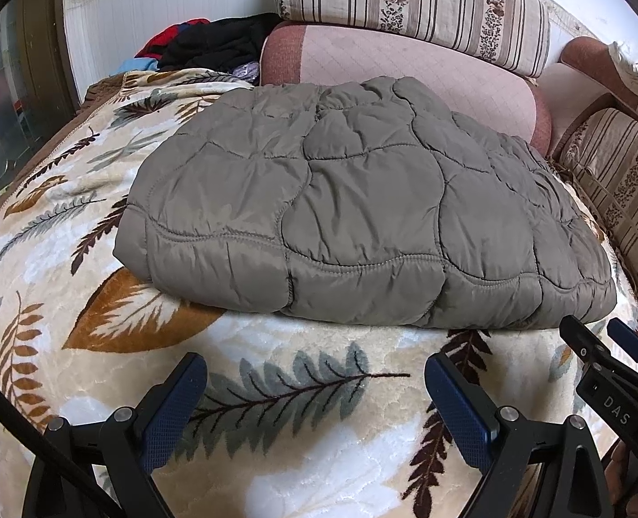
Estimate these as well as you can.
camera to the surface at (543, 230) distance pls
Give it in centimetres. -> around 19 cm
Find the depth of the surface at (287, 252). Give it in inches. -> around 6 in
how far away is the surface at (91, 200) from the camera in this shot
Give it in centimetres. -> around 28 cm
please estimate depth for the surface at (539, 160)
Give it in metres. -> around 0.31 m
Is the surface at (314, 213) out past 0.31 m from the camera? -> no
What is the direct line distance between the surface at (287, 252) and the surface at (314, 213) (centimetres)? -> around 3 cm
